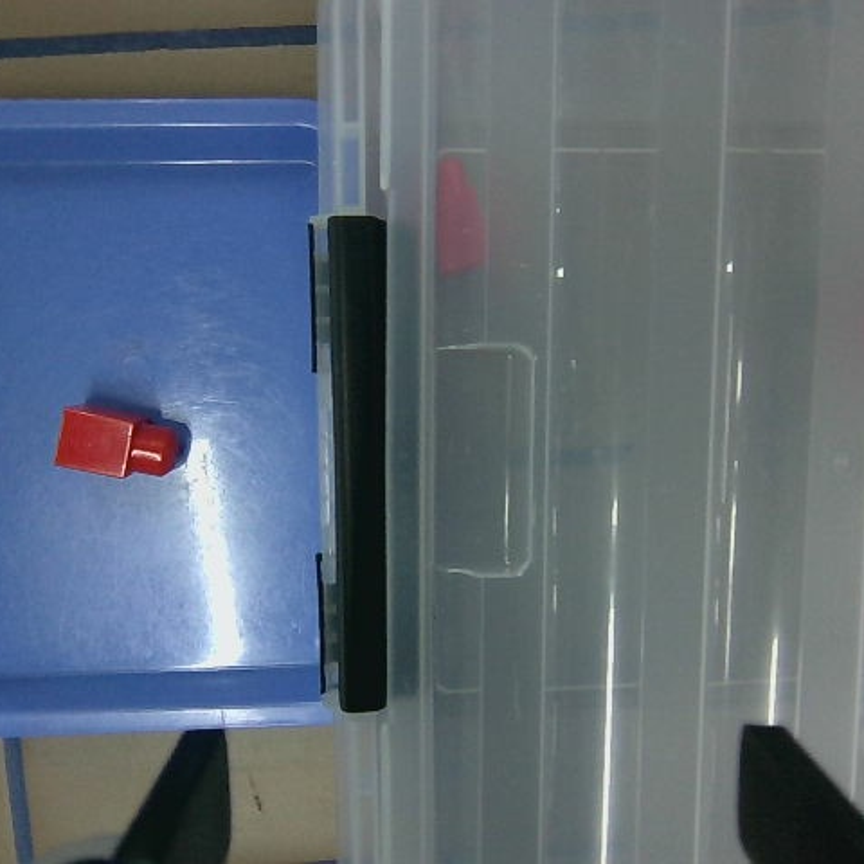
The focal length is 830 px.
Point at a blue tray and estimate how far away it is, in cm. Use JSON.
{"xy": [56, 252], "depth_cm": 45.0}
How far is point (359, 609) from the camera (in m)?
0.301
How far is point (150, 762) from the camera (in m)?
0.481
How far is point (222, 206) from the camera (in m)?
0.452
